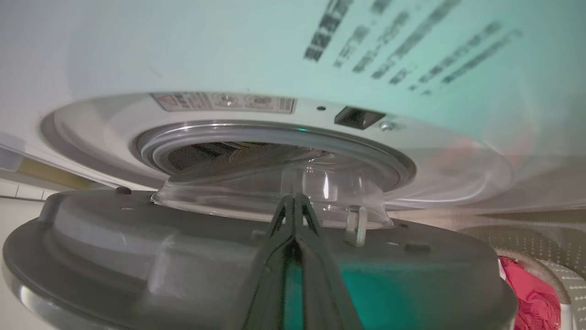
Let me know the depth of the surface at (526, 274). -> roughly 35.5 cm
